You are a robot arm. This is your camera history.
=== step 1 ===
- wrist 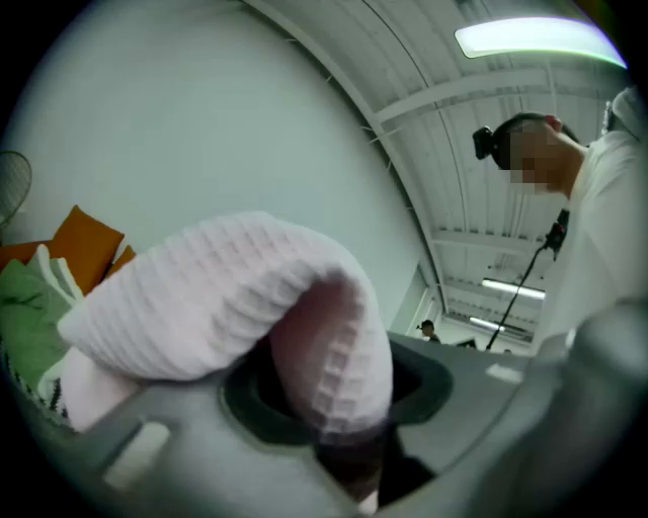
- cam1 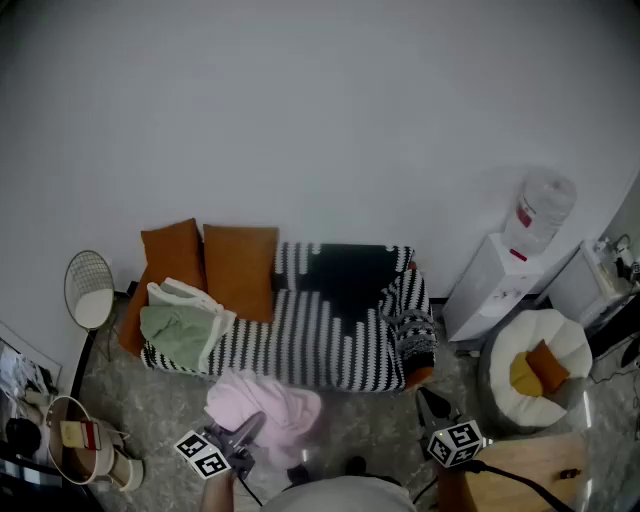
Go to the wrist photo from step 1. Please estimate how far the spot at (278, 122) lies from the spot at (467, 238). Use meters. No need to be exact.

Around 2.6 metres.

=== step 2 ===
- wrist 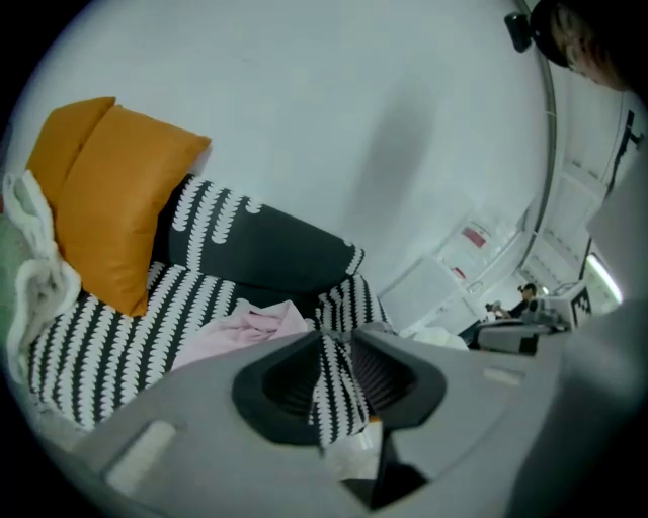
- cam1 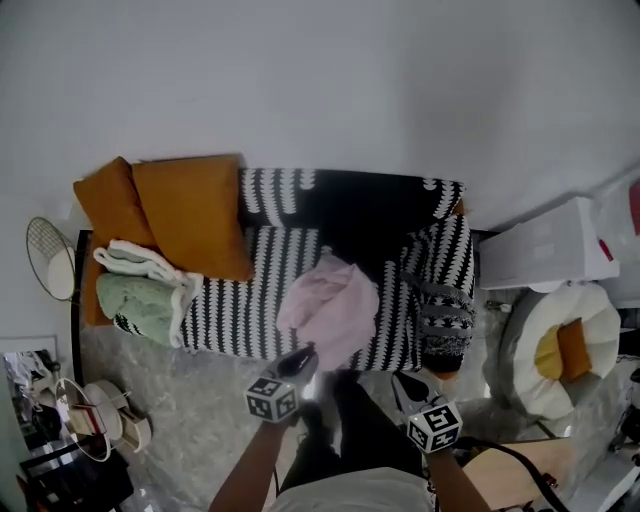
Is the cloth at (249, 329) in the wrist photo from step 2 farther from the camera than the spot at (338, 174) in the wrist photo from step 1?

Nope.

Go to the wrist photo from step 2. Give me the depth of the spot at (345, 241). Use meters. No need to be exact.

Around 0.7 metres.

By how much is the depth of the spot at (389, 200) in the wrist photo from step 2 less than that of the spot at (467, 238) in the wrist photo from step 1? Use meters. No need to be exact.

1.1 metres.

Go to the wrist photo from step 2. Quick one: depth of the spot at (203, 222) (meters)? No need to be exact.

Around 0.4 metres.

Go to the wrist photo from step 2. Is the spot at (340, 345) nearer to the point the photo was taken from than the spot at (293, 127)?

Nope.

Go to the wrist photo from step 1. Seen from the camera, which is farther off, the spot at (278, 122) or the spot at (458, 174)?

The spot at (458, 174).

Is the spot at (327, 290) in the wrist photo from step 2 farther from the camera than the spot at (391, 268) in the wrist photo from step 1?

Nope.

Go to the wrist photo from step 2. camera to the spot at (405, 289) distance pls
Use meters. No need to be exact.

Around 0.9 metres.

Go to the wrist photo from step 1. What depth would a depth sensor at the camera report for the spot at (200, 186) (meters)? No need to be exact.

Around 0.7 metres.

